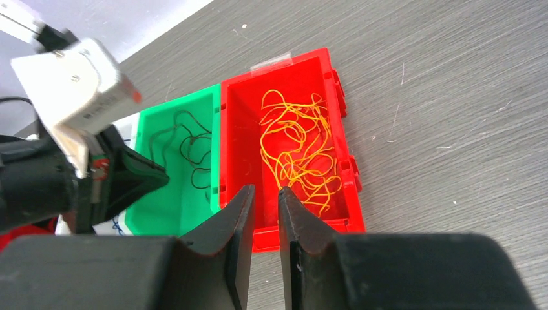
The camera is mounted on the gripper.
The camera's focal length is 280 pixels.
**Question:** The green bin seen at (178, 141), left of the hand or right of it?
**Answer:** left

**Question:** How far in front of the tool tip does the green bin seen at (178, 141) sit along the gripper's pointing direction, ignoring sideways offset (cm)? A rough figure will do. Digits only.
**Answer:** 19

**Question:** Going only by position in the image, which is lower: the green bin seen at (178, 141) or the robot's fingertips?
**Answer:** the robot's fingertips

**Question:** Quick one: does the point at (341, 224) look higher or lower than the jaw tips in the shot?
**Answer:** lower

